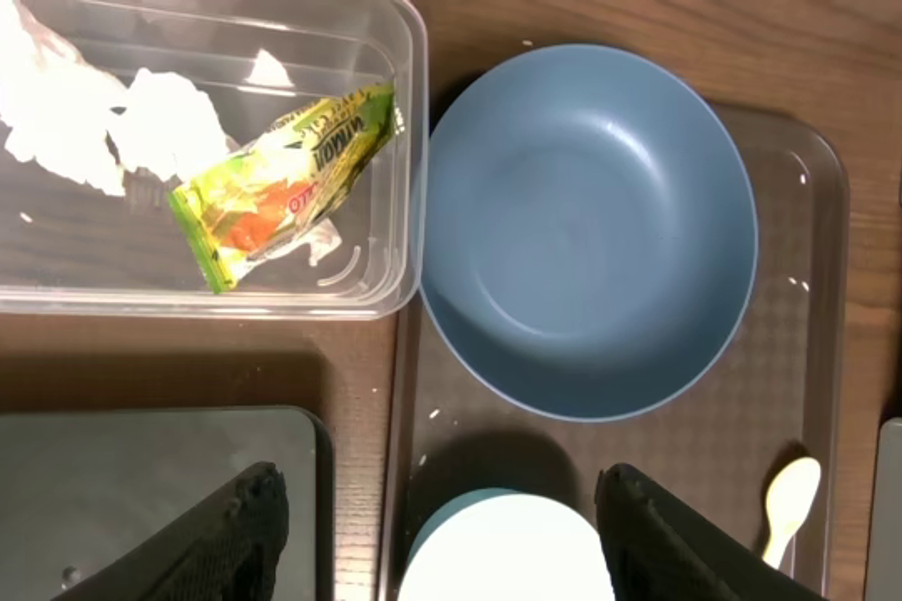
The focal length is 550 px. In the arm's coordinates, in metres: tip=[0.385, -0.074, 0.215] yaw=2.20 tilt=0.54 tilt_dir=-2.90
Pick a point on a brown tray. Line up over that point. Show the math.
Brown tray: at (754, 418)
Spot straight below the gripper: (351, 373)
Gap right in the picture ≈ 0.271 m
Gap up in the picture ≈ -0.033 m
Picture right, in the arm's axes = (cos(yaw), sin(yaw)) = (cos(2.20), sin(2.20)) = (-0.589, 0.808)
Picture up, in the arm's axes = (-sin(yaw), cos(yaw)) = (-0.808, -0.589)
Move = gap right × picture right + gap up × picture up = 0.271 × (-0.589, 0.808) + (-0.033) × (-0.808, -0.589) = (-0.133, 0.238) m
Goal = tip + move = (0.385, -0.074) + (-0.133, 0.238) = (0.252, 0.164) m
Length of the move = √((-0.133)² + 0.238²) = 0.273 m
Lined up already (within 0.02 m)? 0.273 ≥ 0.02, so no
